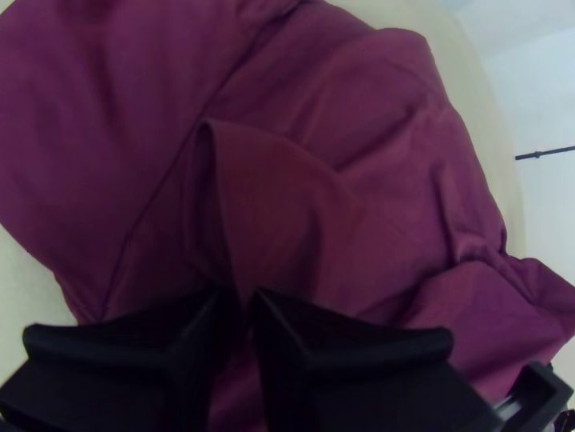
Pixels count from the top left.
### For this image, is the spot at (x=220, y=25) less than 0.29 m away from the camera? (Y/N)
Y.

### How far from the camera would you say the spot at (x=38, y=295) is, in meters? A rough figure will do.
~0.07 m.

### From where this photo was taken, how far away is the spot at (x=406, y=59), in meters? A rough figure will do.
~0.19 m.

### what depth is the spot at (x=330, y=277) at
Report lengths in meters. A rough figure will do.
~0.14 m.

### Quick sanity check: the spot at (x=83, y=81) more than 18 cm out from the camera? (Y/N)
N.

